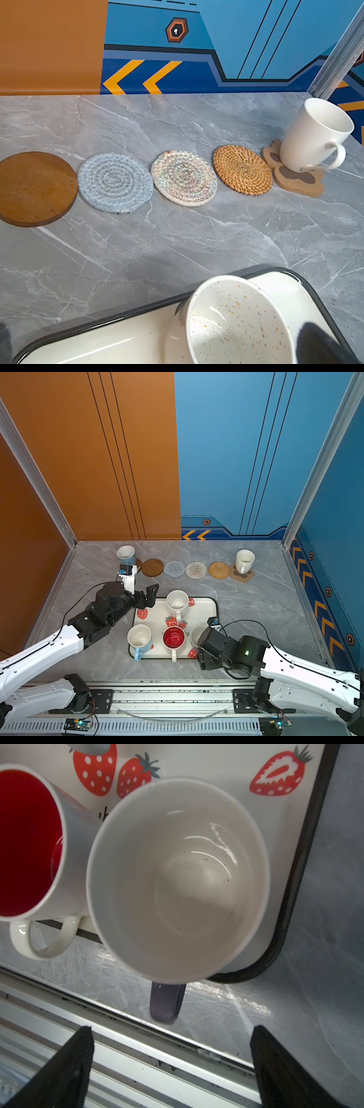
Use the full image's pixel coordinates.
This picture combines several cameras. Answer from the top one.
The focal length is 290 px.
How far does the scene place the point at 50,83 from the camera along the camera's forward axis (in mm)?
506

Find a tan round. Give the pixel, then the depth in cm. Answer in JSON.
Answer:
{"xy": [242, 170], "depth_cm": 50.4}

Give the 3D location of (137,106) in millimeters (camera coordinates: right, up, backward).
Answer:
(-86, 133, -540)

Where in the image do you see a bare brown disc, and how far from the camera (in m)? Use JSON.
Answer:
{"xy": [31, 188], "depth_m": 0.353}

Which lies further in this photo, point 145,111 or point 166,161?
point 145,111

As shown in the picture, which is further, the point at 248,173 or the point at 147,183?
the point at 248,173

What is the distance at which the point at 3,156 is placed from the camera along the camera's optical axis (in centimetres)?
38.2

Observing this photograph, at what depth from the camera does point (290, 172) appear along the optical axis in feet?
1.755

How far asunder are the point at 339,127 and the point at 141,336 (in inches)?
17.09

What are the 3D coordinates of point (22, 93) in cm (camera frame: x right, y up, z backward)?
(-28.9, 14.9, -49.5)

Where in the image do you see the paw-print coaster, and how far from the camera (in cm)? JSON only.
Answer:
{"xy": [300, 181], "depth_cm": 52.7}

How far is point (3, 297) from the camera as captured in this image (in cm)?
28.1

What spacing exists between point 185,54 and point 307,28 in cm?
29.4

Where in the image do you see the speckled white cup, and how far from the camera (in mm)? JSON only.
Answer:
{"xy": [238, 352], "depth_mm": 307}

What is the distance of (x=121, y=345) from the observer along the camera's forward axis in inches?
11.27

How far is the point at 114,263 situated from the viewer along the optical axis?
340 mm

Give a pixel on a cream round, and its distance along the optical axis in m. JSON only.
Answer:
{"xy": [184, 177], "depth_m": 0.452}

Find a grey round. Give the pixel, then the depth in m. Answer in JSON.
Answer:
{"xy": [115, 183], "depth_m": 0.404}

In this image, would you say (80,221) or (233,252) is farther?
(233,252)

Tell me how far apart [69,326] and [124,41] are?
0.432 meters

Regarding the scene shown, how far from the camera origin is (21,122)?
1.411 feet

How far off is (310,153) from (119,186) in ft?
1.018

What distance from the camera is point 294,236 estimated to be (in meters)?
0.453
